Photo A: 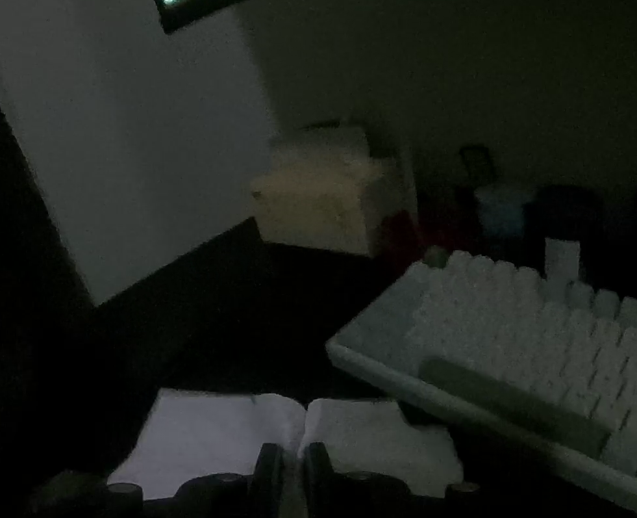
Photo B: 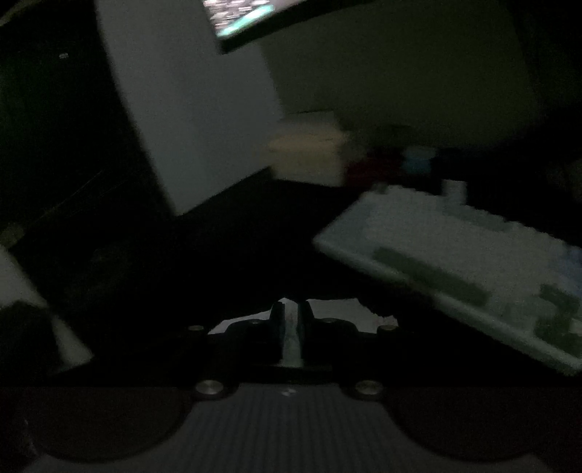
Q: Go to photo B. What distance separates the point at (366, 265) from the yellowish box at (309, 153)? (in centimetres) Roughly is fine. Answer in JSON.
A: {"answer_cm": 23}
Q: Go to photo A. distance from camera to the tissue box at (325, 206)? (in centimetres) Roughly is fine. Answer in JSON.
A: {"answer_cm": 46}
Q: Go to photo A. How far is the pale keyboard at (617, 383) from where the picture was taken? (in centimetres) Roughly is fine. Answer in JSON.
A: {"answer_cm": 22}
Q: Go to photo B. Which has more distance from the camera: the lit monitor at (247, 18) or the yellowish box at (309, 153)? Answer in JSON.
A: {"answer": "yellowish box"}
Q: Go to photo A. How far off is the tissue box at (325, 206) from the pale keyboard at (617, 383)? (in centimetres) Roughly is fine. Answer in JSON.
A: {"answer_cm": 31}
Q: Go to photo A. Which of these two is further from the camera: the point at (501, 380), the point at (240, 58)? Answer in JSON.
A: {"answer": "point at (240, 58)"}
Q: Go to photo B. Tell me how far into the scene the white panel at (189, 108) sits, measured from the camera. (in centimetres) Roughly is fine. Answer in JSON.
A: {"answer_cm": 90}
